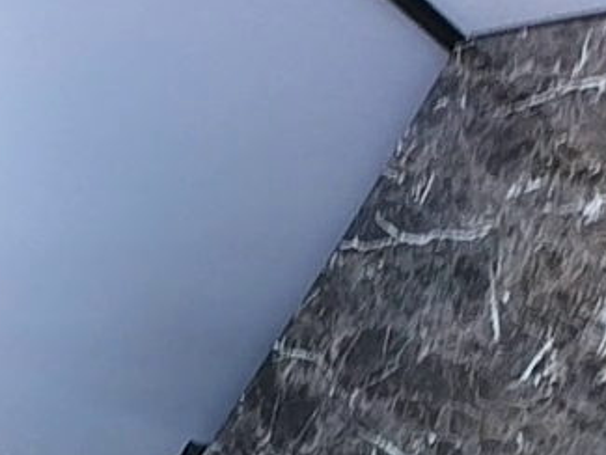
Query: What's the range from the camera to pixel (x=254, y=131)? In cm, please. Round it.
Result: Roughly 86 centimetres from the viewpoint.
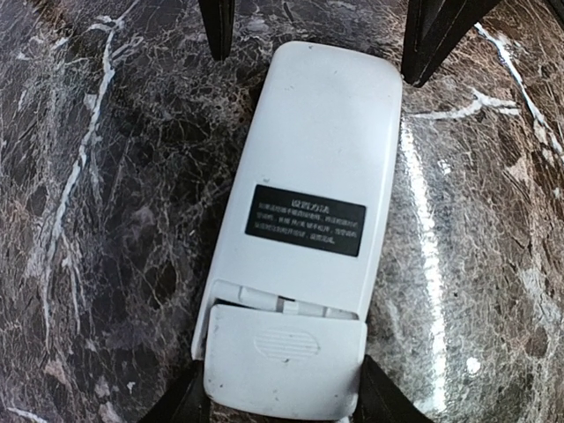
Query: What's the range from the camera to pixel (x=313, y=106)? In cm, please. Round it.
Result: Roughly 10 centimetres from the viewpoint.
